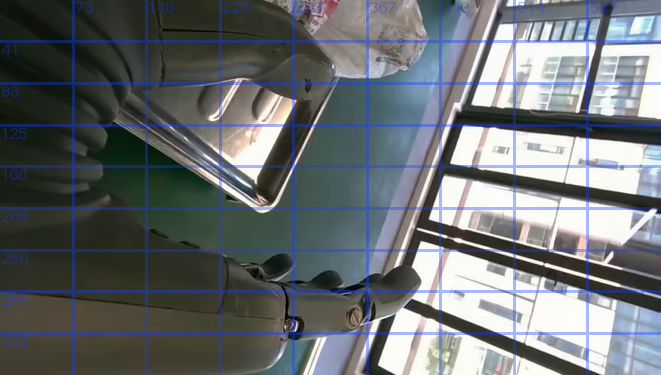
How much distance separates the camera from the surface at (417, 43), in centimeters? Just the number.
31.3

